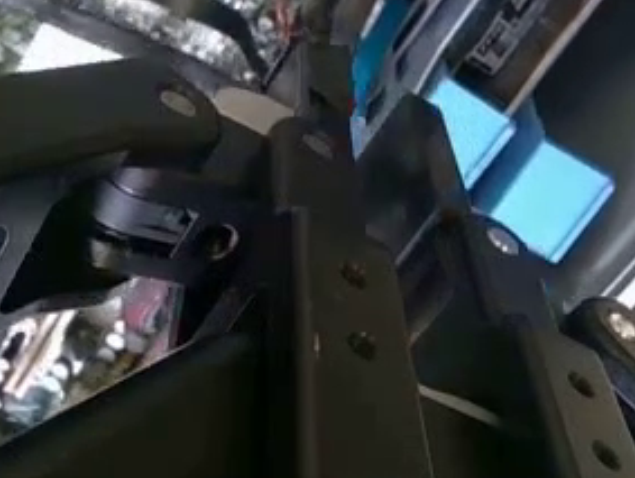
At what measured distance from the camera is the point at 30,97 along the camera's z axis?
96mm

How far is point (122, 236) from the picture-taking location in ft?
0.344

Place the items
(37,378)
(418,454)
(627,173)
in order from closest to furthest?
(418,454) < (627,173) < (37,378)

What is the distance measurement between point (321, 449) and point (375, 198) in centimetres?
7.6

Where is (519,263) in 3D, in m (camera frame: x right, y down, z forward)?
(0.026, 0.003, 0.117)

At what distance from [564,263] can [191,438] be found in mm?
182

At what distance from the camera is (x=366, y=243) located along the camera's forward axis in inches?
3.91

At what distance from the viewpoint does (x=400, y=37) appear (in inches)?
10.14

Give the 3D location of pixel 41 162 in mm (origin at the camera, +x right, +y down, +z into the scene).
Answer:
(-29, -8, 92)

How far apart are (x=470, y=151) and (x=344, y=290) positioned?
12.8 cm

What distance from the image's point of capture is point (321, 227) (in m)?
0.099

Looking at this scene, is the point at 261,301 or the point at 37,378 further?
the point at 37,378

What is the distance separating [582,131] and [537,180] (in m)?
0.075

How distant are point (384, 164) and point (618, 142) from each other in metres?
0.138

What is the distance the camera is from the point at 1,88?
9.4cm

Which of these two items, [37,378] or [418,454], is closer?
[418,454]

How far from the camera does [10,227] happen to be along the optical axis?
0.296 ft

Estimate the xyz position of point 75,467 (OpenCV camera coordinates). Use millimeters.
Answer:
(-18, 17, 68)

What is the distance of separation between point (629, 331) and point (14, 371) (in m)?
0.344

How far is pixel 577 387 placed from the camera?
9.3cm

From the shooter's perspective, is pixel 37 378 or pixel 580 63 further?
pixel 37 378

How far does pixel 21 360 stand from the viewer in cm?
40.4

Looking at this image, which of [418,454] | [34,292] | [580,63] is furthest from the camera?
[580,63]
